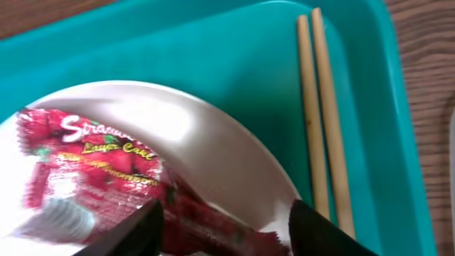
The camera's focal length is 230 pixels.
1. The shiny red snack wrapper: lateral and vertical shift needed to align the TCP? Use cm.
6.0 left, 0.4 up
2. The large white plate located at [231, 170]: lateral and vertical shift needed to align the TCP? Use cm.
0.3 right, 0.7 up
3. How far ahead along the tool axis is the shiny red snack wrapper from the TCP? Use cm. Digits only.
1.9
